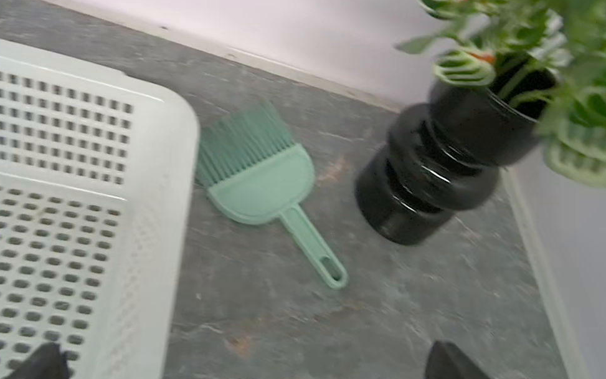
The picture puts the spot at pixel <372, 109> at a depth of 55.5 cm.
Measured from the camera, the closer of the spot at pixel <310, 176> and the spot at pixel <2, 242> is the spot at pixel <2, 242>.
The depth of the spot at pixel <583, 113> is 25.9 cm.
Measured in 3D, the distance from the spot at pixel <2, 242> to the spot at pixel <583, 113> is 39.3 cm.
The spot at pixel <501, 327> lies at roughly 44.5 cm from the camera.
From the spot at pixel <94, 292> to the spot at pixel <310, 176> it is 23.1 cm.
